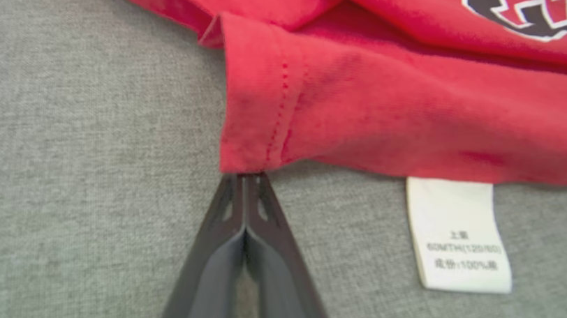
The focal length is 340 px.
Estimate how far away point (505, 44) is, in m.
0.124
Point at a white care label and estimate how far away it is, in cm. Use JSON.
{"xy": [459, 249], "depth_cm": 9.4}
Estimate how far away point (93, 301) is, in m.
0.079
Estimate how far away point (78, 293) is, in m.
0.079
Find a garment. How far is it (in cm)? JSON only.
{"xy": [447, 56], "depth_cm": 12.8}
